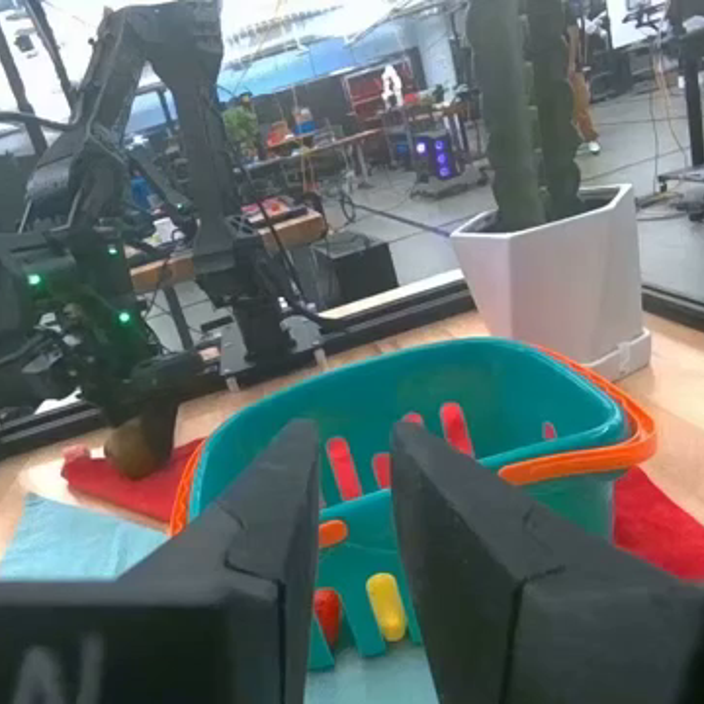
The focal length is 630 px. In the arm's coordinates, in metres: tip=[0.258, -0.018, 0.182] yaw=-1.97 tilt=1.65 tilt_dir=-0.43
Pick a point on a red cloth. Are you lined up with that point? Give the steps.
Red cloth: pixel (661, 534)
Where the gripper would land if lowered vertically: below the image
Gap right in the image ≈ 0.134 m
Gap up in the image ≈ 0.194 m
Image right, in the arm's axes = (cos(yaw), sin(yaw)) = (cos(-1.97), sin(-1.97)) = (-0.389, -0.921)
Image up, in the arm's axes = (-sin(yaw), cos(yaw)) = (0.921, -0.389)
Move = gap right · image right + gap up · image up = 0.134 · (-0.389, -0.921) + 0.194 · (0.921, -0.389) = (0.127, -0.199) m
Target = tip + move = (0.258, -0.018) + (0.127, -0.199) = (0.385, -0.217) m
Length of the move = √(0.127² + (-0.199)²) = 0.236 m
Lined up (within 0.02 m)? 0.236 ≥ 0.02, so no
